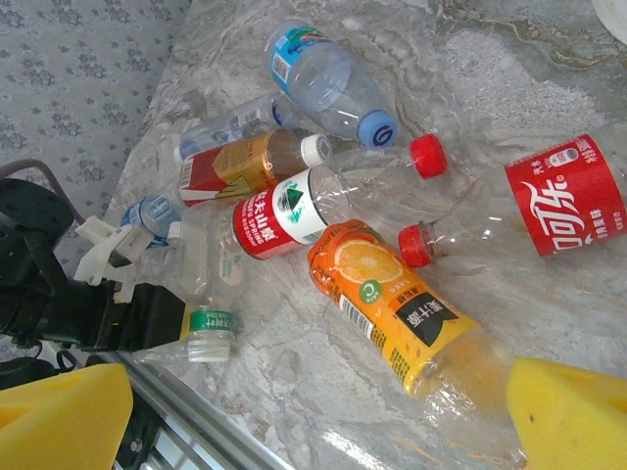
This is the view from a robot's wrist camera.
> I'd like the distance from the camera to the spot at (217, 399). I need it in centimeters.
It's roughly 39.1 centimeters from the lens.
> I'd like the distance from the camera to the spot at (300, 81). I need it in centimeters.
It's roughly 36.1 centimeters from the lens.
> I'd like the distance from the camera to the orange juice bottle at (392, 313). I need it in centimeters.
It's roughly 24.1 centimeters from the lens.
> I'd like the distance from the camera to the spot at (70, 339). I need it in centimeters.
It's roughly 31.0 centimeters from the lens.
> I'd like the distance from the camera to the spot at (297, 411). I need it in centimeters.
It's roughly 33.1 centimeters from the lens.
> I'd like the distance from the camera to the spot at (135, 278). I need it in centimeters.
It's roughly 55.0 centimeters from the lens.
